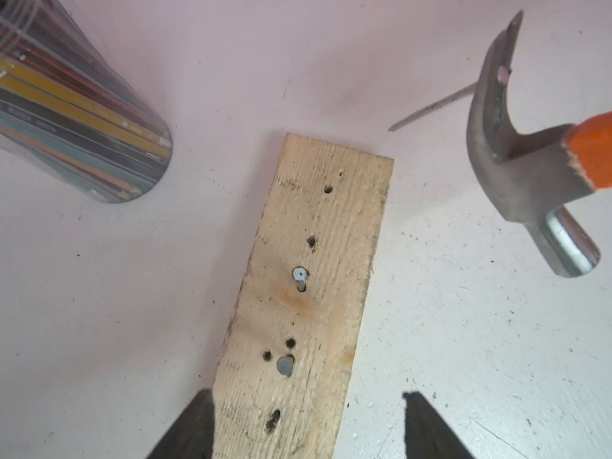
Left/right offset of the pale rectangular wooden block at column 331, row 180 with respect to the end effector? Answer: Right by 1.8 cm
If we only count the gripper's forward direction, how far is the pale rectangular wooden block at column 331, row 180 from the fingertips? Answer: 15.4 cm
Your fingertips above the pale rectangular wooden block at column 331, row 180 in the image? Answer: No
